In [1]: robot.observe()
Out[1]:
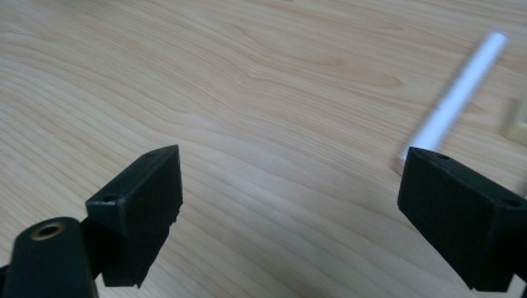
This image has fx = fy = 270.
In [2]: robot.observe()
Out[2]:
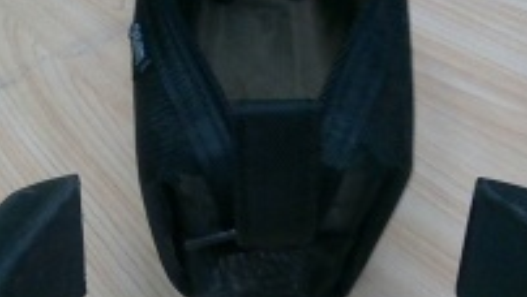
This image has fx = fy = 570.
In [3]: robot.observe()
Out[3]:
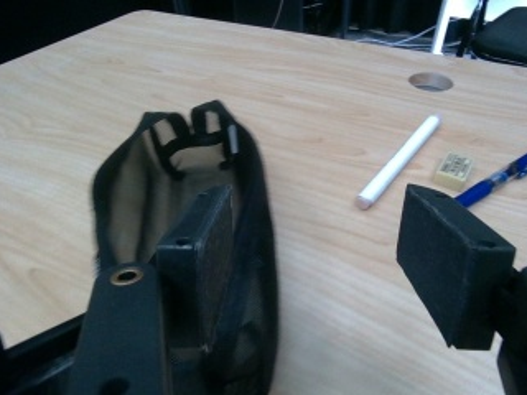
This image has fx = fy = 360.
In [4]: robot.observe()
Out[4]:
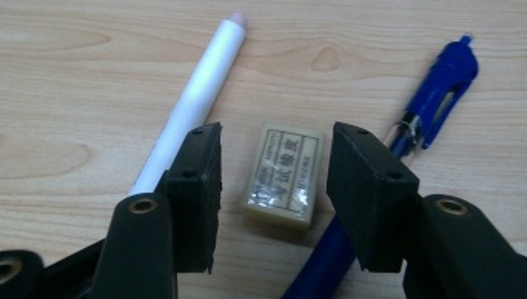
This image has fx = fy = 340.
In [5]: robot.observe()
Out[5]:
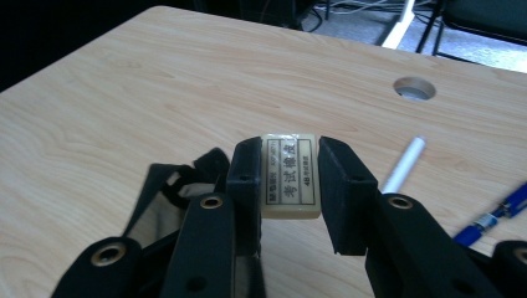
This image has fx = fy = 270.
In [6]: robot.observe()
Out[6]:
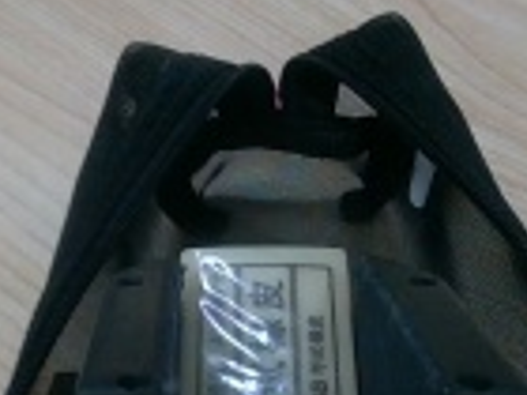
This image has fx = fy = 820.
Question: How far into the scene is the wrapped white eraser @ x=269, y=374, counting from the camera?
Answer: around 4.0 in

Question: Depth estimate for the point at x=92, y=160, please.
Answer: around 6.1 in

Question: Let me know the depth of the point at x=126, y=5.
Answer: around 10.5 in

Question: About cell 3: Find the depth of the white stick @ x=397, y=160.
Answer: around 11.4 in

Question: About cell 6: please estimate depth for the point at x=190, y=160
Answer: around 8.0 in

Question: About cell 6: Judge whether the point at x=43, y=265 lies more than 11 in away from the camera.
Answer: no

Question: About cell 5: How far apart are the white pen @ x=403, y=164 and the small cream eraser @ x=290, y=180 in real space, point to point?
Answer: around 7.8 in

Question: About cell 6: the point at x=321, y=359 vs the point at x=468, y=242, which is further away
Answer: the point at x=468, y=242

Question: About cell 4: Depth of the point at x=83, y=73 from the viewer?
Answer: around 5.8 in

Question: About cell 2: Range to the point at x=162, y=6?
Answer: around 6.3 in

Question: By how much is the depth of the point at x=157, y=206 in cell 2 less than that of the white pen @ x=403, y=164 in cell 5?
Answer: 4.3 in

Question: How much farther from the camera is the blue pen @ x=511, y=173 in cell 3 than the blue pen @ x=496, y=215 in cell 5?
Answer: 2.0 in

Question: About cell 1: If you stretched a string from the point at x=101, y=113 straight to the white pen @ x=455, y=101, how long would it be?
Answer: around 8.7 in

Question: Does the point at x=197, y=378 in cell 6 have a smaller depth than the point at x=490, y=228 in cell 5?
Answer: yes

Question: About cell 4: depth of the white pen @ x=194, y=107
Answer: around 4.9 in

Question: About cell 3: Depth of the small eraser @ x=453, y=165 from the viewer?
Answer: around 10.9 in

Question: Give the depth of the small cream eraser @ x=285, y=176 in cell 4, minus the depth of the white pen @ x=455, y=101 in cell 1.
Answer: -1.9 in

